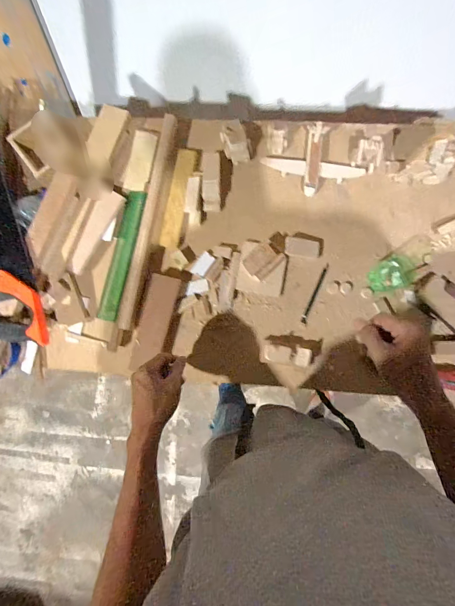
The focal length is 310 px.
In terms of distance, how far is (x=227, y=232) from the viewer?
0.622m

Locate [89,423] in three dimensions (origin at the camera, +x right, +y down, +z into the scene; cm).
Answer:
(-62.1, 54.0, 138.9)

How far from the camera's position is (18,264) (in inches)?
25.09

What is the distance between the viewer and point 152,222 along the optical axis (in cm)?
60.2

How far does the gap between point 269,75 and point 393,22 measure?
381 millimetres

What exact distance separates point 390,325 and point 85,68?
1082 millimetres

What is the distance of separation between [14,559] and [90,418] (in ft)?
2.195

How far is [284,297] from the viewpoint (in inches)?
23.37

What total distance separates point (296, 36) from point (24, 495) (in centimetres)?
201.7

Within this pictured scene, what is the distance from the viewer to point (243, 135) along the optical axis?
60.0cm

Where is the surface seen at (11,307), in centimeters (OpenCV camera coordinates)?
(-40.2, 0.9, 57.5)

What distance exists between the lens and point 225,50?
0.877 m

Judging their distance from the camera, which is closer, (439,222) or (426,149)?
(426,149)

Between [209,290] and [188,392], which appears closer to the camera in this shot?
[209,290]

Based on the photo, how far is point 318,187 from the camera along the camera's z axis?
596 millimetres

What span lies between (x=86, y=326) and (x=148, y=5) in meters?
0.862

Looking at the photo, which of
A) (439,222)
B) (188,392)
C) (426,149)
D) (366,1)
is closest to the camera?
(426,149)

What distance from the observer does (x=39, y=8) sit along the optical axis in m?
0.805

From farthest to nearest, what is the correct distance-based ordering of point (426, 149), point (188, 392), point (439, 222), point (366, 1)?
point (188, 392)
point (366, 1)
point (439, 222)
point (426, 149)

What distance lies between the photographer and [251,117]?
0.960 metres

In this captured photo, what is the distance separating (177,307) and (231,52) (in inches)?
30.70

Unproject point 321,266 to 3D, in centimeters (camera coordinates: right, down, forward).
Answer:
(18.0, -7.1, 59.2)

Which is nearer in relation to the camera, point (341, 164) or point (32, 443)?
point (341, 164)
